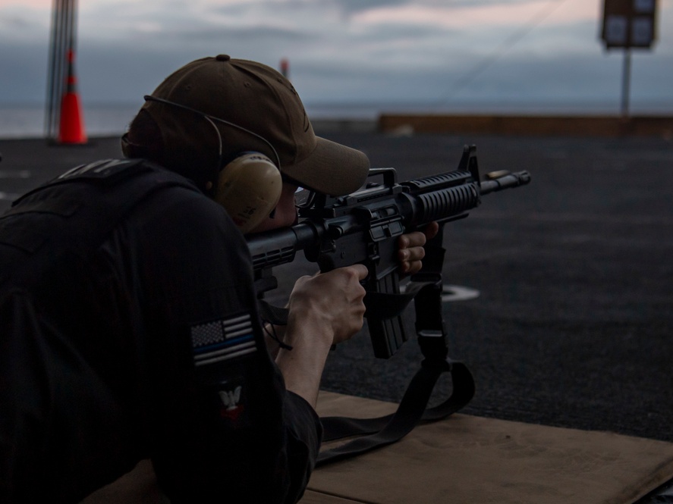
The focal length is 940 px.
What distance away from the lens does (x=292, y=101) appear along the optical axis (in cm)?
177

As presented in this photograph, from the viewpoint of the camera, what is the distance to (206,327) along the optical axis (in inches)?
57.5

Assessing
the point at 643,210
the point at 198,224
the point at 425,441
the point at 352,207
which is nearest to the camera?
the point at 198,224

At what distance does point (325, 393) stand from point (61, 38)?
1486cm

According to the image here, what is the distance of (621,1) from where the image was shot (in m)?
27.9

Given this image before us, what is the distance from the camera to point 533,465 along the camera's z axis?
278cm

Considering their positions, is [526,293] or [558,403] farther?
[526,293]

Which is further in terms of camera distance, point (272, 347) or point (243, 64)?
point (272, 347)

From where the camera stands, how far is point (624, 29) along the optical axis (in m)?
27.4

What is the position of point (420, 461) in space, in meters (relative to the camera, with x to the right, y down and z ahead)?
(0.25, 0.63, 2.81)

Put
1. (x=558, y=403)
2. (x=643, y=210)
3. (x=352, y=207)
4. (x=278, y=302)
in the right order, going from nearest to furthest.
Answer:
(x=352, y=207) → (x=558, y=403) → (x=278, y=302) → (x=643, y=210)

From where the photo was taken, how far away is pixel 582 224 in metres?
8.95

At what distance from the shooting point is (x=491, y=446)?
2966 mm

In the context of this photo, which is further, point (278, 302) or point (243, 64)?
point (278, 302)

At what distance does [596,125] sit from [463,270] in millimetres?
20388

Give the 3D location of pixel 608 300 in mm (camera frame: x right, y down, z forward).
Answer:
(1580, 282, 5482)

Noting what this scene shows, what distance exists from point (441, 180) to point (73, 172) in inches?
63.7

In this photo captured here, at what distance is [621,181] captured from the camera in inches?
517

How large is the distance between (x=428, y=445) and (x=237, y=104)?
5.27 feet

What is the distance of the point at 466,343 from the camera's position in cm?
443

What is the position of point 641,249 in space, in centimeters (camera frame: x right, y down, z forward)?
(240, -2, 743)

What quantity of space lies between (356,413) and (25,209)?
77.9 inches

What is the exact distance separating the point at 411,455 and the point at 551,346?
173 cm
